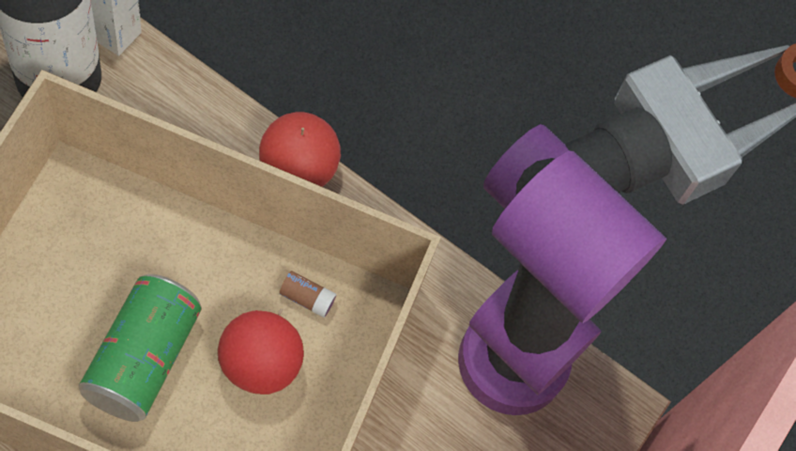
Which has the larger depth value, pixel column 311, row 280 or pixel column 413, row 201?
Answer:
Pixel column 413, row 201.
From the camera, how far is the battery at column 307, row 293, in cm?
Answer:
113.5 centimetres.
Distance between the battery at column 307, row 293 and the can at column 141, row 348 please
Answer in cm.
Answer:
17.1 centimetres.
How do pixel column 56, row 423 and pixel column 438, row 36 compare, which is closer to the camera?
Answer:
Pixel column 56, row 423.
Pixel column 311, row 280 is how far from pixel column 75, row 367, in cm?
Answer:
23.8 centimetres.
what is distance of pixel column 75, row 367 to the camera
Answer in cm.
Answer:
109.8 centimetres.
